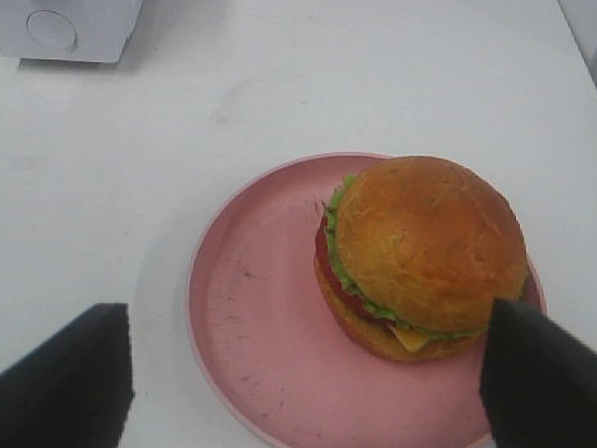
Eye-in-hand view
Question: which of the pink plate seen at (251, 322) and the burger seen at (424, 253) does the camera see from farther away
Answer: Farther: the pink plate

Question: Camera-to-spot at (5, 281) range? (Unit: inches)
Answer: The camera is 15.9 in from the spot at (5, 281).

Question: Has the spot at (309, 74) got more than 30 in of space between it and the camera?
Answer: nope

